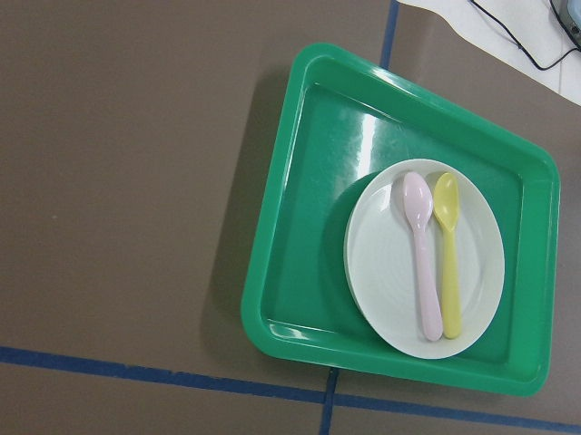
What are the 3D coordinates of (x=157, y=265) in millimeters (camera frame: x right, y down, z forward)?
(-100, 34, 315)

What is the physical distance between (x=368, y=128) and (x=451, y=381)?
244 millimetres

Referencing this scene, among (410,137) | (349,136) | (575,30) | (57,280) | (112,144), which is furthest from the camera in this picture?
(575,30)

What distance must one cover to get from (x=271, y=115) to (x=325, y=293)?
16.1 centimetres

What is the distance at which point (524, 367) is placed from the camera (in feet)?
1.393

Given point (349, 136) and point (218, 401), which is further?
point (349, 136)

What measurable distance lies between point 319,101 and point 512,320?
12.14 inches

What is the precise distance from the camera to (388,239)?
0.394 metres

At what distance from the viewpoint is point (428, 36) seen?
0.449 meters

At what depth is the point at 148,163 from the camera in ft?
1.053

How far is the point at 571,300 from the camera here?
49.1cm

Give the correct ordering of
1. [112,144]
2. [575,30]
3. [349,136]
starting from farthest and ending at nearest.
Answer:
[575,30]
[349,136]
[112,144]

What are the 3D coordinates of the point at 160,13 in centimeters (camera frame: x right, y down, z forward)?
(-10.5, -16.6, 33.8)

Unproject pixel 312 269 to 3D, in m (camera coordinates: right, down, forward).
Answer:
(0.019, 0.044, 0.364)

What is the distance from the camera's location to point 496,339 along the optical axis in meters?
0.436

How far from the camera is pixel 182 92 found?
337 millimetres

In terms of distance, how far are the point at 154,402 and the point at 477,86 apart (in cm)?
44.8

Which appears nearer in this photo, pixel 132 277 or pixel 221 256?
pixel 132 277

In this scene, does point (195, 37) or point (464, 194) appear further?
point (464, 194)

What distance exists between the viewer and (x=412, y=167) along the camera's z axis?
0.405m

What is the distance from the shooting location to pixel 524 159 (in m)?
0.457

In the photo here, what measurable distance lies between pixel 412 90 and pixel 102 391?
357mm

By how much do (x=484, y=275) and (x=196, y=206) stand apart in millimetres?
298
